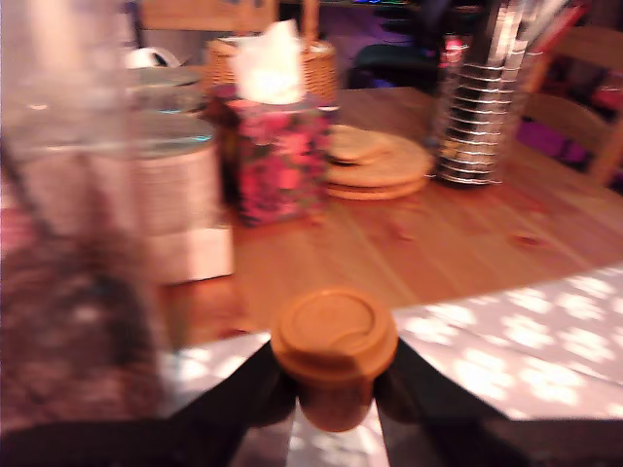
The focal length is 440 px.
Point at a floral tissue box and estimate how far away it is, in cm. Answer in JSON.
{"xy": [271, 145], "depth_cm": 41.9}
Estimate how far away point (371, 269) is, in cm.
41.0
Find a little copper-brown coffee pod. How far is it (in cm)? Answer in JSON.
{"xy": [334, 341], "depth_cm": 10.2}
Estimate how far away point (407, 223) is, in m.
0.486
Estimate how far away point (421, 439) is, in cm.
7.7
